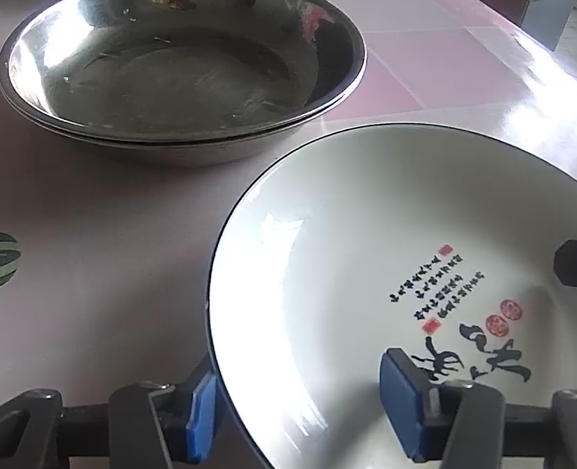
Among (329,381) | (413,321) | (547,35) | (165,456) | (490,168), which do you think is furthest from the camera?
(547,35)

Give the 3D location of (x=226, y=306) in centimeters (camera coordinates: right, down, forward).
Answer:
(-1.8, 2.1, 15.5)

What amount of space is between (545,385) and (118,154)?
0.203 meters

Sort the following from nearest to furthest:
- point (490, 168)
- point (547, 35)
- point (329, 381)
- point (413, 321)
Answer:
1. point (329, 381)
2. point (413, 321)
3. point (490, 168)
4. point (547, 35)

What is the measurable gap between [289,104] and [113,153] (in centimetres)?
10.5

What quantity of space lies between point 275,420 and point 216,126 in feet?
0.555

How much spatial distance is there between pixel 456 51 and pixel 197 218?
252 millimetres

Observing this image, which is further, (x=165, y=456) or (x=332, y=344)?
(x=332, y=344)

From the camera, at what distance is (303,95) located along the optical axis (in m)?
0.288

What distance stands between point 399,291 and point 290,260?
0.044 meters

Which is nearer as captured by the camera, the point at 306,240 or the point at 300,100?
the point at 306,240

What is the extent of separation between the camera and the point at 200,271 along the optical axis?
0.209 m

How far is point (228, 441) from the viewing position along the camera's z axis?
160mm

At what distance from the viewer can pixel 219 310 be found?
14.9 cm

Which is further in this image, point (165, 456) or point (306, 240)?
point (306, 240)

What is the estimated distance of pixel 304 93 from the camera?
28.9 cm

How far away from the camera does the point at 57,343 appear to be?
17.8cm

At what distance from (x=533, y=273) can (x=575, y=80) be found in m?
0.255

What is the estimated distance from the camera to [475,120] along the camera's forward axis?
0.304m

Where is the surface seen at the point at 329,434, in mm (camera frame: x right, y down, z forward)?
(12, 62, 152)

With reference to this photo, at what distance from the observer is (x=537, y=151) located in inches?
11.45

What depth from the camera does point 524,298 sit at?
7.74 inches

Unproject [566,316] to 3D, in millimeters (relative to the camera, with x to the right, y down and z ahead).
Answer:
(112, 33, 189)
